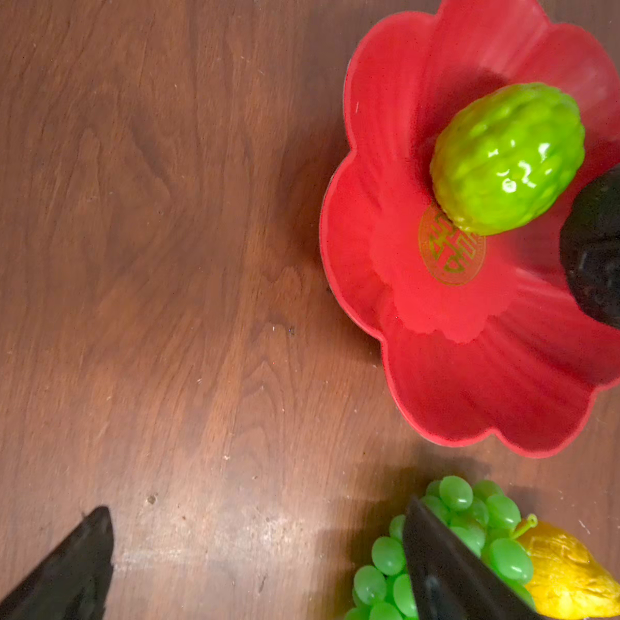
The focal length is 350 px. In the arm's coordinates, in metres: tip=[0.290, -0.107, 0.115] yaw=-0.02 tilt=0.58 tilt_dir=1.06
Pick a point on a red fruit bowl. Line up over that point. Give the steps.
Red fruit bowl: pixel (497, 360)
Where the gripper would land: (202, 423)
Offset right in the image ~ 0.200 m
Offset up in the image ~ 0.028 m
Image right, in the arm's axes = (cos(yaw), sin(yaw)) = (cos(-0.02), sin(-0.02)) = (1.000, -0.020)
Image up, in the arm's axes = (-sin(yaw), cos(yaw)) = (0.020, 1.000)
Move = offset right * image right + offset up * image up = 0.200 * (1.000, -0.020) + 0.028 * (0.020, 1.000) = (0.201, 0.024) m
Target = tip + move = (0.290, -0.107) + (0.201, 0.024) = (0.491, -0.083) m
Distance to move = sqrt(0.201**2 + 0.024**2) = 0.202 m
Already lined up (within 0.02 m)? 0.202 >= 0.02, so no
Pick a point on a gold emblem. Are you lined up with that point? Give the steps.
Gold emblem: pixel (452, 250)
Where the gripper would land: (202, 423)
Offset right in the image ~ 0.171 m
Offset up in the image ~ 0.098 m
Image right, in the arm's axes = (cos(yaw), sin(yaw)) = (cos(-0.02), sin(-0.02)) = (1.000, -0.020)
Image up, in the arm's axes = (-sin(yaw), cos(yaw)) = (0.020, 1.000)
Move = offset right * image right + offset up * image up = 0.171 * (1.000, -0.020) + 0.098 * (0.020, 1.000) = (0.173, 0.095) m
Target = tip + move = (0.290, -0.107) + (0.173, 0.095) = (0.463, -0.012) m
Distance to move = sqrt(0.173**2 + 0.095**2) = 0.197 m
Lined up (within 0.02 m)? 0.197 >= 0.02, so no
